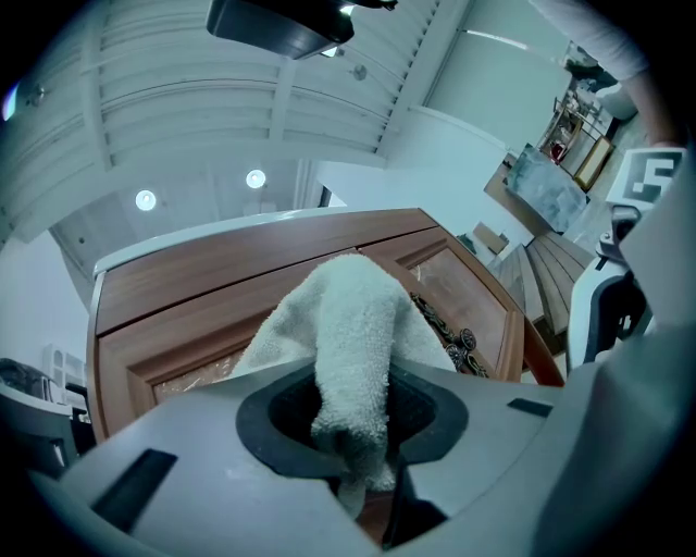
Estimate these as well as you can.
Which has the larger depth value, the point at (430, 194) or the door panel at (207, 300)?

The point at (430, 194).

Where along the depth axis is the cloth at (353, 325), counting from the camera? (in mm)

87 mm.

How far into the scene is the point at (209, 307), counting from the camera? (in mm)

106 mm.

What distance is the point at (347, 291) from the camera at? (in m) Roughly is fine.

0.10 m.

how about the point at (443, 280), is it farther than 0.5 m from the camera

No.

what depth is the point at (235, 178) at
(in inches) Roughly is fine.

132 in.

